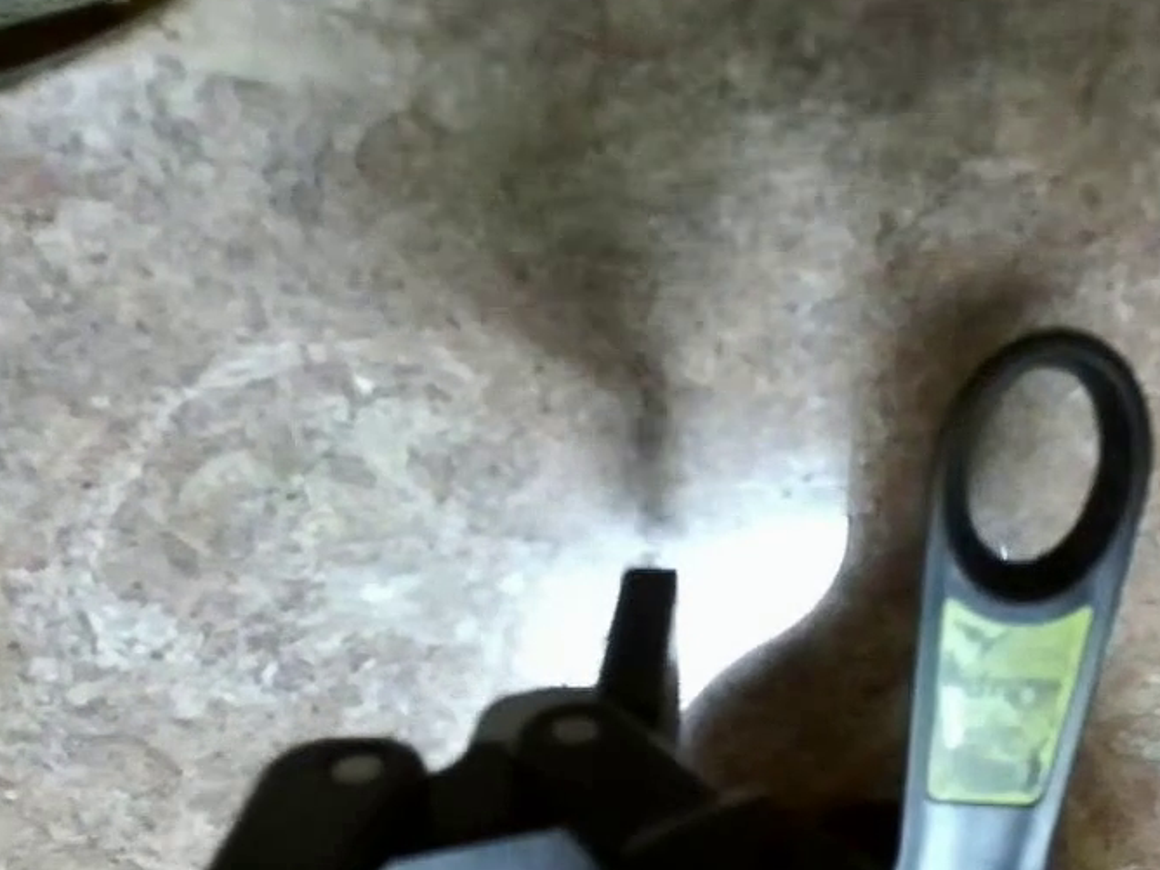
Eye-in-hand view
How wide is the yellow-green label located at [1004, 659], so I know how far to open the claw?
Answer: 15 mm
